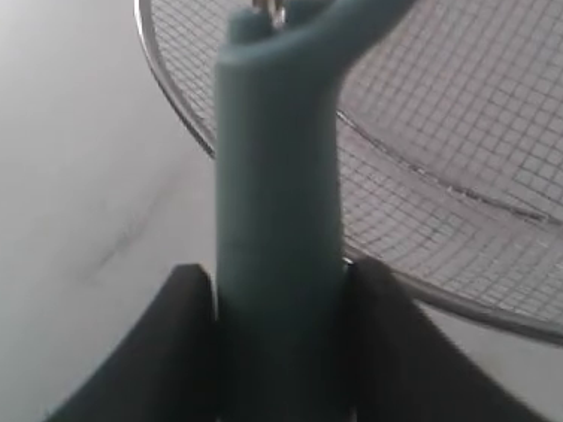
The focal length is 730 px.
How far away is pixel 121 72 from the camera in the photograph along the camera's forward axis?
383 millimetres

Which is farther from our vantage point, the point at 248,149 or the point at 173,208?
the point at 173,208

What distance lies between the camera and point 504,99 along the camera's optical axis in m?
0.32

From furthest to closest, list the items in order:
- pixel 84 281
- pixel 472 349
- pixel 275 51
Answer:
pixel 84 281 > pixel 472 349 > pixel 275 51

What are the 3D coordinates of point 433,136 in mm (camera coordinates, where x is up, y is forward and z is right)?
(34, 332, 69)

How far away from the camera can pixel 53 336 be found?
0.36 metres

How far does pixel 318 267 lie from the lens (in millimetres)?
107

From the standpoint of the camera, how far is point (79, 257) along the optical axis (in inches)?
14.49

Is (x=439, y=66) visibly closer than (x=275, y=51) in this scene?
No

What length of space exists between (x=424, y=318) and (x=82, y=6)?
0.36 meters

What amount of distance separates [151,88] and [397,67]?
0.13 meters

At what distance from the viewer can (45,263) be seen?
1.228 ft

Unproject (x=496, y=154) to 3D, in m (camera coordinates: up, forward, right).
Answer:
(0.025, 0.320, 0.093)

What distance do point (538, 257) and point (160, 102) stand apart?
19.2 centimetres

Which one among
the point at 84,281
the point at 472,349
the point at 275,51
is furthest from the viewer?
the point at 84,281

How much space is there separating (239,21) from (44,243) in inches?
11.73

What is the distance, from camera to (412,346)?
8.8cm

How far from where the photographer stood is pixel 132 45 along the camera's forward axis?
1.262 feet

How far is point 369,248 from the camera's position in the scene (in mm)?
335

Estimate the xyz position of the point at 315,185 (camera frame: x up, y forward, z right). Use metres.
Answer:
(0.004, 0.106, 0.005)

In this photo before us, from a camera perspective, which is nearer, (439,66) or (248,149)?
(248,149)

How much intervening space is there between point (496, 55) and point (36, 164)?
0.24 m

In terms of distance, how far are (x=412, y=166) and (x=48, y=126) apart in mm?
196
